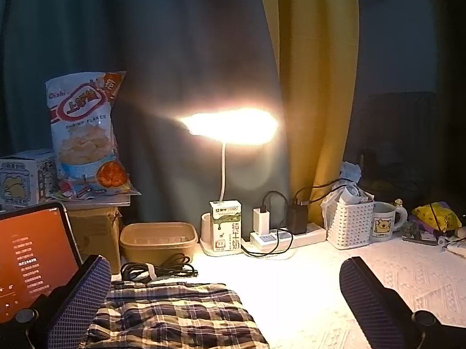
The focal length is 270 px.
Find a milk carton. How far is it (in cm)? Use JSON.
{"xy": [226, 227], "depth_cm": 58.8}
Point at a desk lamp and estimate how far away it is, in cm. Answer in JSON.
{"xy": [232, 123], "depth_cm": 49.4}
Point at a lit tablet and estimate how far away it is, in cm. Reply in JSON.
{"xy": [7, 265], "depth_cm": 30.5}
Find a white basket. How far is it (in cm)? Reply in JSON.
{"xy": [349, 221], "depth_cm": 57.9}
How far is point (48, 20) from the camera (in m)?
0.465
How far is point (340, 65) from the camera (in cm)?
52.5
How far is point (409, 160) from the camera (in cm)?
85.3
